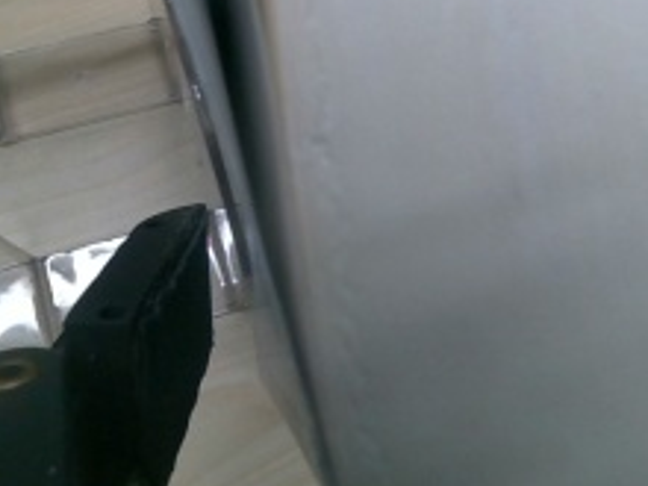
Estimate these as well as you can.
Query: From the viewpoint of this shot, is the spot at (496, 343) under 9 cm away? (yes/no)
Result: Yes.
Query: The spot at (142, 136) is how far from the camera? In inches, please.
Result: Around 11.1 in.
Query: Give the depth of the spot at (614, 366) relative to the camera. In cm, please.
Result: Around 5.7 cm.
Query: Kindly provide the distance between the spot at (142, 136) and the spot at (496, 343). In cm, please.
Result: Around 25.1 cm.
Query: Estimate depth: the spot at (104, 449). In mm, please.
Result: Around 75 mm.
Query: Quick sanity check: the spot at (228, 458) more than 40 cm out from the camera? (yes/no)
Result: No.
